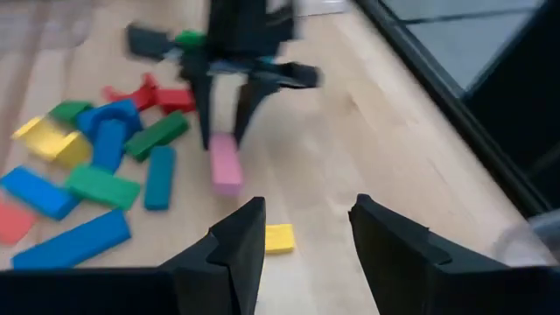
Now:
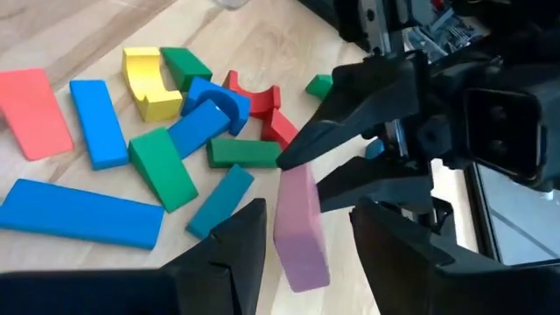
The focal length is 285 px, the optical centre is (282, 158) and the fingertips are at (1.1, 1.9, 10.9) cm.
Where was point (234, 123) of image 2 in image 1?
[130, 123]
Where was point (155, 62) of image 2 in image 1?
[43, 125]
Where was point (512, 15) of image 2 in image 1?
out of view
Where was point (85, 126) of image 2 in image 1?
[32, 201]
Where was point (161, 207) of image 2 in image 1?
[117, 209]
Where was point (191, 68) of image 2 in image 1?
[72, 111]
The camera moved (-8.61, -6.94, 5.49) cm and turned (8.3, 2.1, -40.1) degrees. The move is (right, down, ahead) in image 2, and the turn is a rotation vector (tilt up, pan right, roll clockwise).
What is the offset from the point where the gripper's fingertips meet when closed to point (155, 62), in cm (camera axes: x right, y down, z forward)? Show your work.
Match in image 1: (43, 125)
Lens distortion: small
With the camera's turn undone = (43, 125) rotated by (-8.3, -2.1, 40.1) degrees = (100, 16)
Disparity in x = 100 - 155 = -55 px
Pixels from centre = 100 - 282 = -182 px
Depth = (focal length * move right - pixels from centre * move ahead) / disparity = (285 * (-8.61) - (-182) * 5.49) / (-55) = (-2453.85 - (-999.18)) / (-55) = -1454.67 / (-55) = 26.4 cm
Right of the camera ≈ -11.9 cm
Down from the camera ≈ -9.0 cm
From the fingertips = (right, down, depth) - fingertips = (-11.9, -9.0, 26.4) - (1.1, 1.9, 10.9) = (-13.0, -10.9, 15.5) cm
Would closing now pinch that exact spot? no
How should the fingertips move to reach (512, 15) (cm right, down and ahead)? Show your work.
Match in image 1: out of view, so can't triangulate
Depth by eye ≈ 18.5 cm
Right of the camera ≈ 15.1 cm
Down from the camera ≈ -9.4 cm
From the fingertips = (right, down, depth) - fingertips = (15.1, -9.4, 18.5) - (1.1, 1.9, 10.9) = (14.0, -11.3, 7.6) cm
Would closing now pinch that exact spot? no
